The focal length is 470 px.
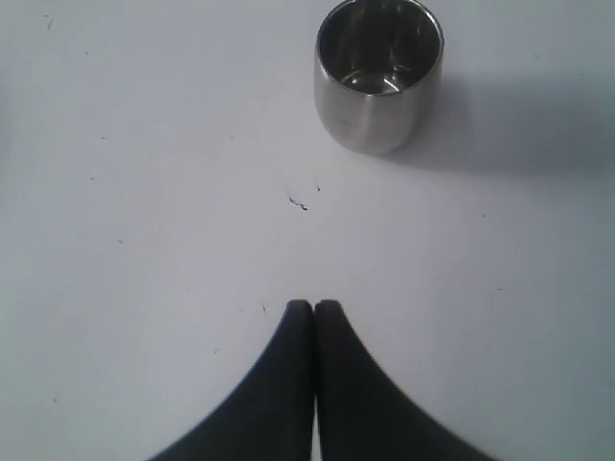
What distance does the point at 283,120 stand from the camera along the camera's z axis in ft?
1.101

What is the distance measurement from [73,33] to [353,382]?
1.322 ft

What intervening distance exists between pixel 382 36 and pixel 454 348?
0.188m

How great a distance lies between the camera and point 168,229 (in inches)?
12.20

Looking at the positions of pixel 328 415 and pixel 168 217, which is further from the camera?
pixel 168 217

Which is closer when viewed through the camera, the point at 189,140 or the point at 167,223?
the point at 167,223

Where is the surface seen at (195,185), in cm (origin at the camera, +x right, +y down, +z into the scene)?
(-7.5, -1.6, 32.1)

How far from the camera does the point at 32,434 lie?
0.267 meters

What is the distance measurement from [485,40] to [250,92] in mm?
175

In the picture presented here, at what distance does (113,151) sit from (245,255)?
127 millimetres

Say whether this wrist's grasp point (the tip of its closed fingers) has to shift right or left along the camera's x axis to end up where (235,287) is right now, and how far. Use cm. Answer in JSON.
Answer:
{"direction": "left", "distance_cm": 4.5}

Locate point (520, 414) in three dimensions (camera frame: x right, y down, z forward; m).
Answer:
(0.112, 0.107, 0.249)

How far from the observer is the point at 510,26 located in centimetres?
34.8

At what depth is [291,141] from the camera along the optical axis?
1.077ft

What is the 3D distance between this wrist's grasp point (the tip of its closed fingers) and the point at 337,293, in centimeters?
16.6

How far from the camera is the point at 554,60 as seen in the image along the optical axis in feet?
1.095

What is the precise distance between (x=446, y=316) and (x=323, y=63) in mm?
157

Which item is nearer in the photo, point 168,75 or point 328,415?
point 328,415

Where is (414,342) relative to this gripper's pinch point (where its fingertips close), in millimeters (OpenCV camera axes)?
(60, 43, 149)

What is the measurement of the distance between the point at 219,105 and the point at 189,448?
1.010 feet

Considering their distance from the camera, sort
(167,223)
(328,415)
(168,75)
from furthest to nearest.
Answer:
(168,75) > (167,223) > (328,415)

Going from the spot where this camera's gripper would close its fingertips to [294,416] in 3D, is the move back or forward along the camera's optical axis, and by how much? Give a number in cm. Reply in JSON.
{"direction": "back", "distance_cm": 5.0}

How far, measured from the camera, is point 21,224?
321mm

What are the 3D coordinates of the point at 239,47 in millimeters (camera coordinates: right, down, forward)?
(-51, -124, 365)

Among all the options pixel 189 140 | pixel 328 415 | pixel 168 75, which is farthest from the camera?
pixel 168 75

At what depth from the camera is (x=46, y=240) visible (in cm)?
31.4

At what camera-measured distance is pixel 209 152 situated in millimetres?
331
